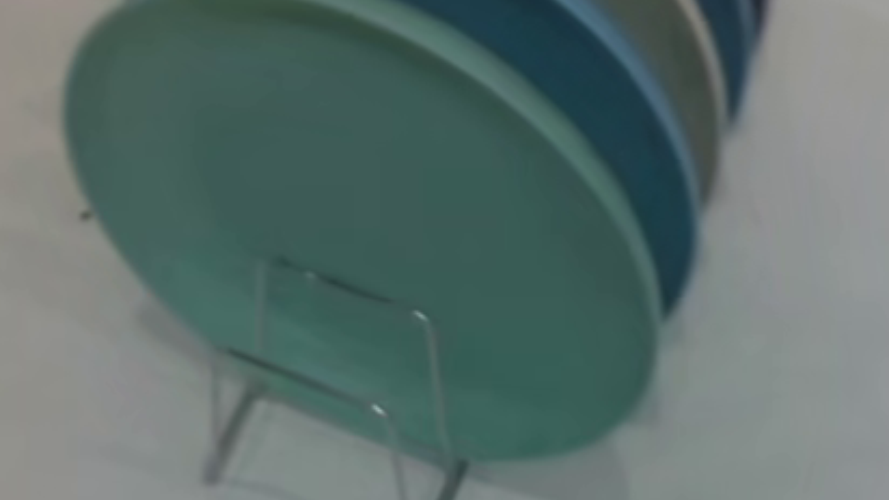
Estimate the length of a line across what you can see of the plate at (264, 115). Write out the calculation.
Actual size ≈ 18.7 cm
Edges: (73, 69), (656, 330)
Size in the image = √((656 - 73)² + (330 - 69)²) = 639 px
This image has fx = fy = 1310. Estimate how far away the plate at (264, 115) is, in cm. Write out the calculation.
Distance = focal length · actual size / size in the image = 1310 · 18.7 / 639 = 38.3 cm
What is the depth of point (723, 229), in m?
0.554
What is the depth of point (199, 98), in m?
0.382
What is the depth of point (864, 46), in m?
0.607
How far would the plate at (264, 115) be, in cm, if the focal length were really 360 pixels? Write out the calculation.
Distance = focal length · actual size / size in the image = 360 · 18.7 / 639 = 10.5 cm
